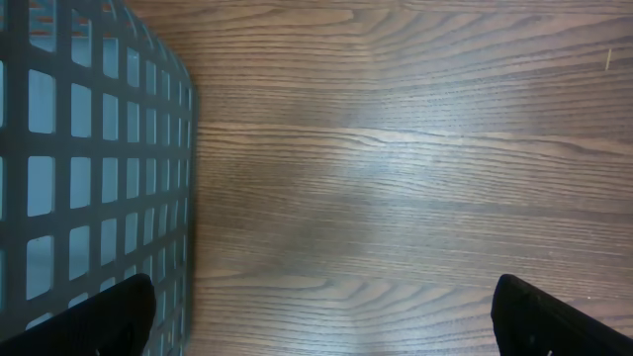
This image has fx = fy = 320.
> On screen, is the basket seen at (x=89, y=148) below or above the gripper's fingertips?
Above
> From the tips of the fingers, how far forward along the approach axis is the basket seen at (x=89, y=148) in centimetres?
About 10.3 cm
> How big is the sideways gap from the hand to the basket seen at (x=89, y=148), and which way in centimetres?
Left by 13.2 cm
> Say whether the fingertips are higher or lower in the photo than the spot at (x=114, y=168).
Lower
